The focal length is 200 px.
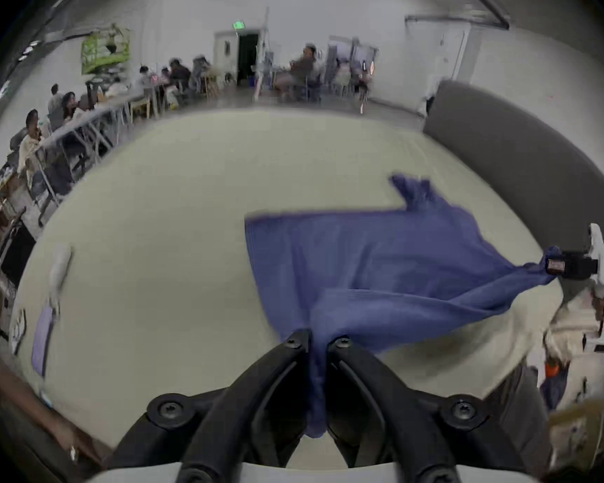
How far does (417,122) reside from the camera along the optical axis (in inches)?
178.36

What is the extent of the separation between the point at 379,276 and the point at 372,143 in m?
0.71

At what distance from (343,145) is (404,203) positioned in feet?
1.20

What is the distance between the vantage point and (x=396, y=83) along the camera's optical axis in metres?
5.17

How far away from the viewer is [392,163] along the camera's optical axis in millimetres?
648

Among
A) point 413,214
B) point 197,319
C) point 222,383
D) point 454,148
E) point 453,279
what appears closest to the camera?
point 222,383

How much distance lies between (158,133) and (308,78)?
3.82 metres

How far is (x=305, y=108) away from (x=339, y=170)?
360.4 centimetres

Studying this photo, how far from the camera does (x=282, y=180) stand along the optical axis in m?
0.48

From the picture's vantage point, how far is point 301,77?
3.03m

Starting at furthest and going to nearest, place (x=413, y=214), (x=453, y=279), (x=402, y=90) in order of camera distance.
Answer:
(x=402, y=90) → (x=413, y=214) → (x=453, y=279)

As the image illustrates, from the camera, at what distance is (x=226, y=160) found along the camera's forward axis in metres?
0.54

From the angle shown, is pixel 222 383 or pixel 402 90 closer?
pixel 222 383

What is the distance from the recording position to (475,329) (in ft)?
0.79

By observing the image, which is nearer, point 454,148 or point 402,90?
point 454,148

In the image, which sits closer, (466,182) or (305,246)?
(305,246)

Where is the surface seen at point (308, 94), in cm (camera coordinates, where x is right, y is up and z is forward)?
(11.1, 340.7, 381.4)

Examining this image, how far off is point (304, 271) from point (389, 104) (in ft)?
27.16

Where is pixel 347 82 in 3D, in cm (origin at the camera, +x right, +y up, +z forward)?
(133.4, 496.0, 477.8)

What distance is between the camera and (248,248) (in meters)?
0.33

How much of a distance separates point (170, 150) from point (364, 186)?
67.9 cm

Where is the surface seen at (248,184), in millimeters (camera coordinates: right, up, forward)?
(-129, 137, 458)

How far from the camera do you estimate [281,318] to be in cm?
25.2
